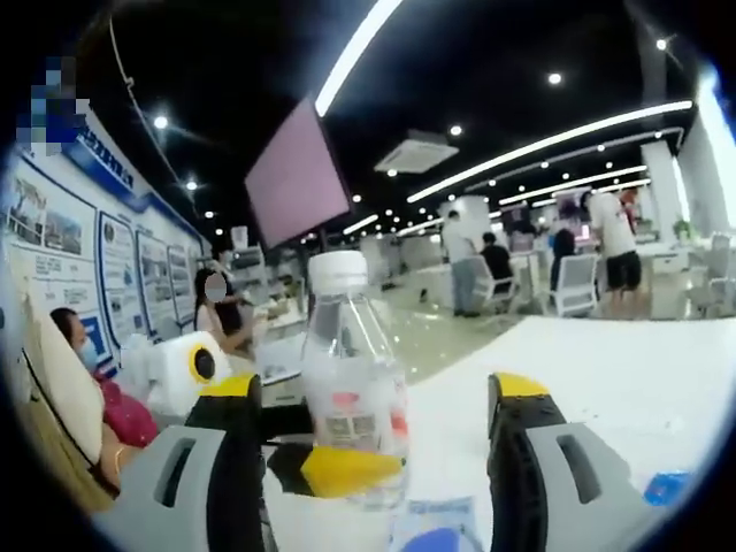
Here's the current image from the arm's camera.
Query: Okay, the point at (308, 192) versus the bottle at (351, 381): which one's closer to the camera? Answer in a sentence.
Result: Checking the point at (308, 192) against the bottle at (351, 381), the one with less depth is the bottle at (351, 381).
Query: If I drew a straight line from the point at (331, 125) to the bottle at (351, 381), how long would it be? Answer in a sentence.
Result: The distance of the point at (331, 125) from the bottle at (351, 381) is about 3.1 m.
Query: Tell me how far into the scene the point at (544, 162) sits, measured from the camera. Use a full sentence.
Result: The distance from the camera to the point at (544, 162) comes out to 3.8 m.
Query: Which is further off, the point at (528, 183) or the point at (579, 326)? Answer in a sentence.
Result: Given the point at (528, 183) and the point at (579, 326), the farther one from the lens is the point at (528, 183).
